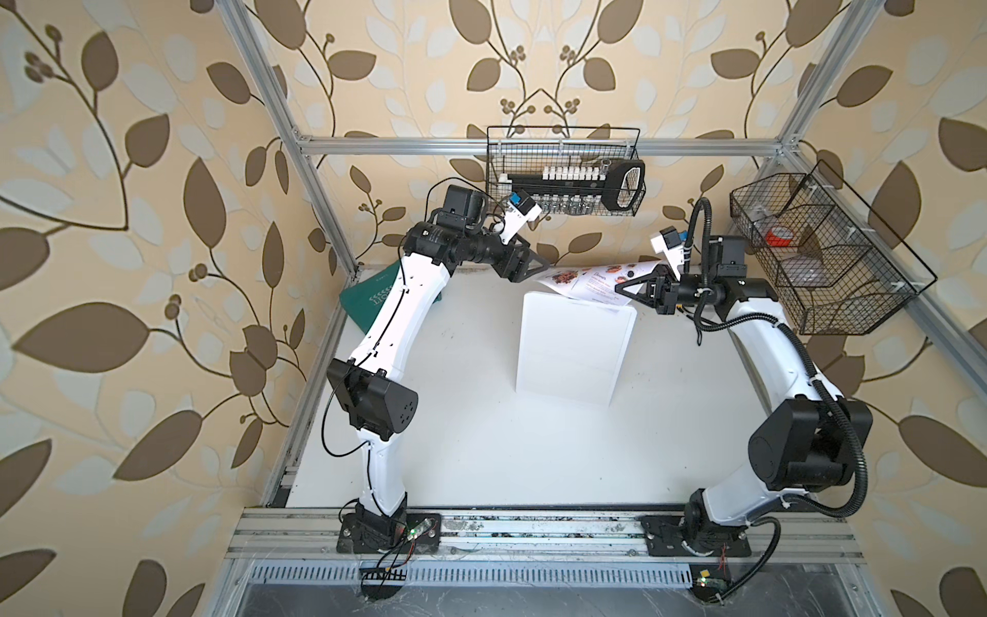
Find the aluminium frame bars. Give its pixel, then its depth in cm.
(787, 146), 90.5 cm
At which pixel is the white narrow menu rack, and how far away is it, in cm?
(554, 333), 78.1 cm
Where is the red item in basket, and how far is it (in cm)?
(776, 236), 82.1 cm
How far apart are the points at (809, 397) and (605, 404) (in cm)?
49.0
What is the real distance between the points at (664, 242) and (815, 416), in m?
0.336
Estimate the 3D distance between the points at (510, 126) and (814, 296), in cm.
80.7
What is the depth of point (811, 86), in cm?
82.3
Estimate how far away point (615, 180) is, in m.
0.842
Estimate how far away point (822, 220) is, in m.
0.785
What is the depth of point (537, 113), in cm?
88.6
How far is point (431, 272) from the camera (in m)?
0.540
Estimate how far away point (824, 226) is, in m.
0.782
